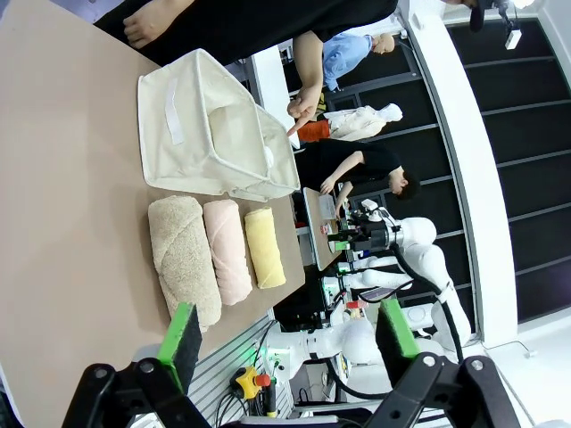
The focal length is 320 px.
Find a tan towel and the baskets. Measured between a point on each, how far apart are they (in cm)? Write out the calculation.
Tan towel: pixel (183, 259), depth: about 46.5 cm
Baskets: pixel (205, 134), depth: about 47.4 cm
Offset across the image: about 19.1 cm
Depth offset = 47.4 - 46.5 = 0.9 cm
Distance = sqrt(offset across the image^2 + depth offset^2) = sqrt(19.1^2 + 0.9^2) = 19.1 cm
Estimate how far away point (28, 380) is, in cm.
23.2
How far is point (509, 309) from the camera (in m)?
3.373
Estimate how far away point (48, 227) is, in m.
0.311
